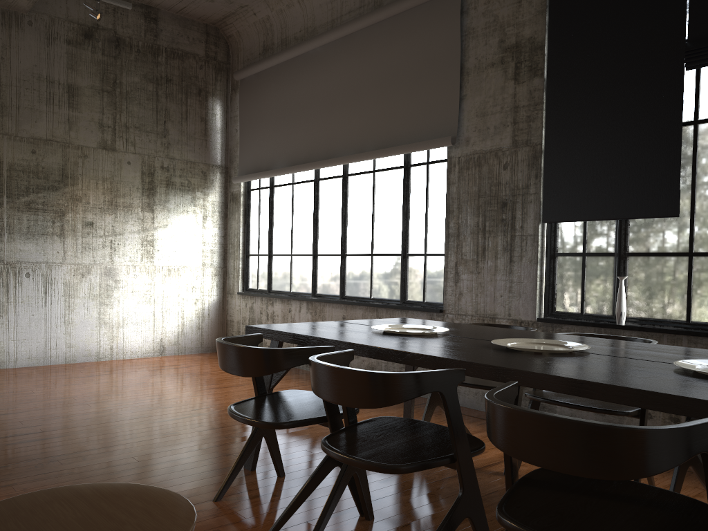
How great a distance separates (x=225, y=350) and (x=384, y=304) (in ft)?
13.2

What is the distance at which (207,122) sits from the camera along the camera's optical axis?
980 centimetres

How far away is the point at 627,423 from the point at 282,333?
3.10 meters

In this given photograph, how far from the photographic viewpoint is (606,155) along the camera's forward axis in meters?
5.28

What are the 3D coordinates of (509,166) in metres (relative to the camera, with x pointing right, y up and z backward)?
(1.52, 1.16, -5.99)

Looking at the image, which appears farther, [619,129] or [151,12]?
[151,12]

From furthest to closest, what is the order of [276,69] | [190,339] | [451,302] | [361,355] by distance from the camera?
[190,339] → [276,69] → [451,302] → [361,355]

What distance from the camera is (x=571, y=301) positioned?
5.61 meters

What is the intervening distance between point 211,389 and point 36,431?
84.9 inches

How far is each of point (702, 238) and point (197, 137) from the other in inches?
292

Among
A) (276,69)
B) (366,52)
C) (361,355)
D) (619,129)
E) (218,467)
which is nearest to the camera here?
(361,355)

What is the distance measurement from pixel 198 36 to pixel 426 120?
15.8 feet

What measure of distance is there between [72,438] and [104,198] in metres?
4.77

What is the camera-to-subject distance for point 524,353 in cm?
316

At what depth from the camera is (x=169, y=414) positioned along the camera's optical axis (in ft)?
19.0

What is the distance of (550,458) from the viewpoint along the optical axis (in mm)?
1871

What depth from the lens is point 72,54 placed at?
8.44 m

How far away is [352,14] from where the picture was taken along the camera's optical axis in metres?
7.75

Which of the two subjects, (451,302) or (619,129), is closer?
(619,129)

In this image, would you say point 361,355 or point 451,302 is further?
point 451,302

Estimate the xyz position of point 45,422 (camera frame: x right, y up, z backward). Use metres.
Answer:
(-2.71, -1.21, -5.38)

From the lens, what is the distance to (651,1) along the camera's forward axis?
4994mm

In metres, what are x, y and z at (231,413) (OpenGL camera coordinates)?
(-0.71, -0.74, -3.54)
